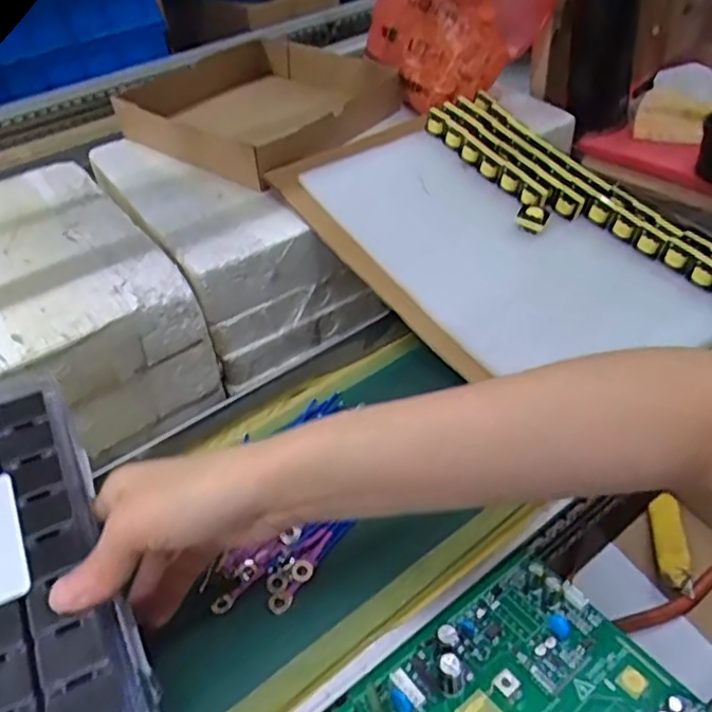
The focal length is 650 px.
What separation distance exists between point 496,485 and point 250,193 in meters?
0.420

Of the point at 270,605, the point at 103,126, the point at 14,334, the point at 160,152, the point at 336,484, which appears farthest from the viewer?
the point at 103,126

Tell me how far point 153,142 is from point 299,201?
0.684 feet

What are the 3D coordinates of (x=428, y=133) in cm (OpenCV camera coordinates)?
(7.2, -21.9, 64.2)

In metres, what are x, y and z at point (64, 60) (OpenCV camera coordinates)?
(-0.750, -0.758, 1.672)

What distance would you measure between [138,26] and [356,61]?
1.261 meters

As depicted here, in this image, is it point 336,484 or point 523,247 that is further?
point 523,247

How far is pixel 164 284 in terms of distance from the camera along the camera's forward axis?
508 mm

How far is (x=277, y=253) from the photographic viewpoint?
0.565 metres

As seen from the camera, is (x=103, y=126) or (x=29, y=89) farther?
(x=29, y=89)

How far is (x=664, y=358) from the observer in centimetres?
30.6

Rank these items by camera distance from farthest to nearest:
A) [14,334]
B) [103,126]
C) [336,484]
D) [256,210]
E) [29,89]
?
[29,89]
[103,126]
[256,210]
[14,334]
[336,484]

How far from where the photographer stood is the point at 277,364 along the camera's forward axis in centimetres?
62.7

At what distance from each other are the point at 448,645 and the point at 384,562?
6.4 cm

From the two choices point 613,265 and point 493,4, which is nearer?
point 613,265

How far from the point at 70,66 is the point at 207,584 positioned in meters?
1.722

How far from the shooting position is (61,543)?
1.054 feet

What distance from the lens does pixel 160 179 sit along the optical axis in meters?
0.646

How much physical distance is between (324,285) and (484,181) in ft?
0.586

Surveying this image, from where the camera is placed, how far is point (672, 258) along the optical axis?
536 millimetres

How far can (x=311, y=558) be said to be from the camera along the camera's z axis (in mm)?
378

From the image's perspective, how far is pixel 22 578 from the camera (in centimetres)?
30.7

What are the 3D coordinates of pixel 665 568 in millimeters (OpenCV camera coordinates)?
(220, 151, 462)
